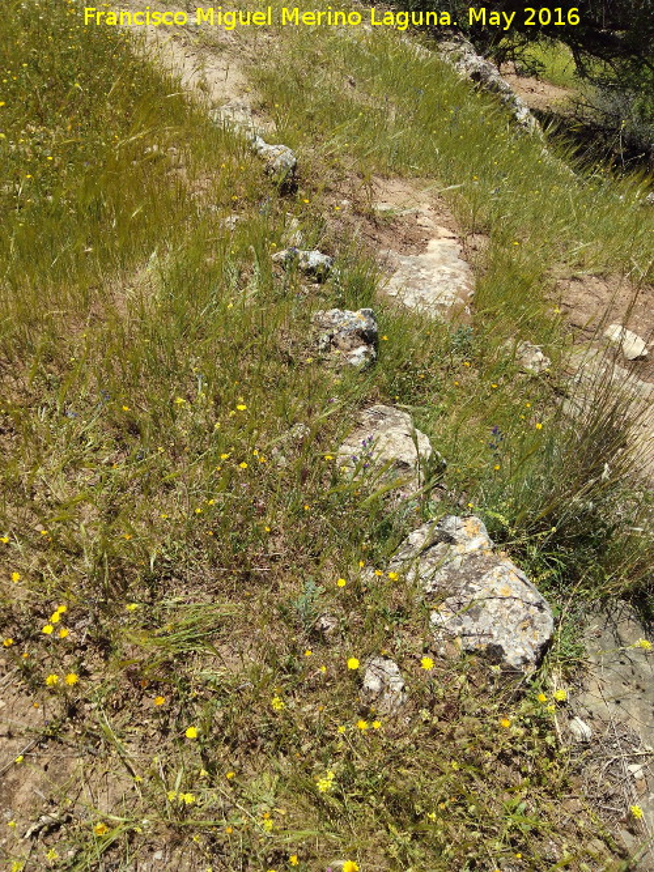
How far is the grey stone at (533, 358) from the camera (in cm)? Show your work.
Endpoints: (516, 358), (549, 358)
True size ≈ 25.1 cm
Size in pixels = 549 − 516 = 33 px
Focal length ≈ 580 px
Depth = focal length × true size / size in pixels = 580 × 25.1 / 33 = 441.2 cm
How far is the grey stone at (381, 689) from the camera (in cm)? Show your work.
Endpoints: (383, 657), (383, 714)
True size ≈ 23.1 cm
Size in pixels = 714 − 657 = 57 px
Depth = focal length × true size / size in pixels = 580 × 23.1 / 57 = 235.1 cm
